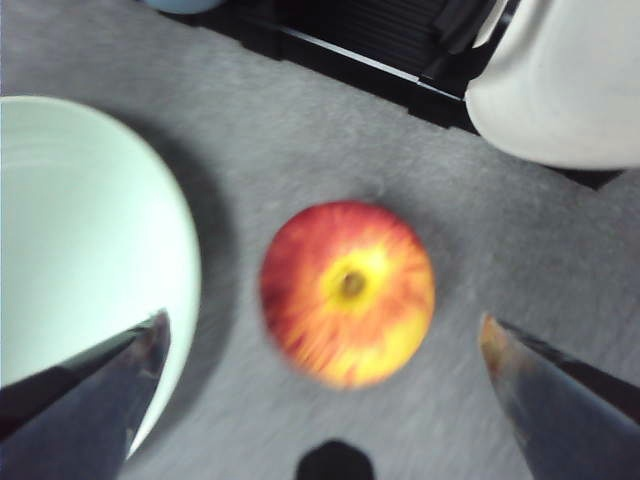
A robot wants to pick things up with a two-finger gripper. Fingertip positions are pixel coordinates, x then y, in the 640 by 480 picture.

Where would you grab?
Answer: [[243, 313], [450, 277]]

